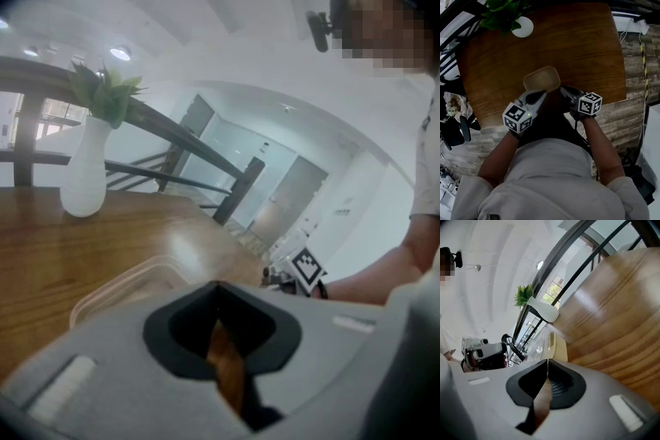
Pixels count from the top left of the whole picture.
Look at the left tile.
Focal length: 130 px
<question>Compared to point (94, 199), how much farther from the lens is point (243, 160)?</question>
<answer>Around 3.26 m.</answer>
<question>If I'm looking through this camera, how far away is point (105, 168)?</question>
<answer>Around 0.34 m.</answer>
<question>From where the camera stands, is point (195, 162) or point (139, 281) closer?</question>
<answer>Point (139, 281).</answer>
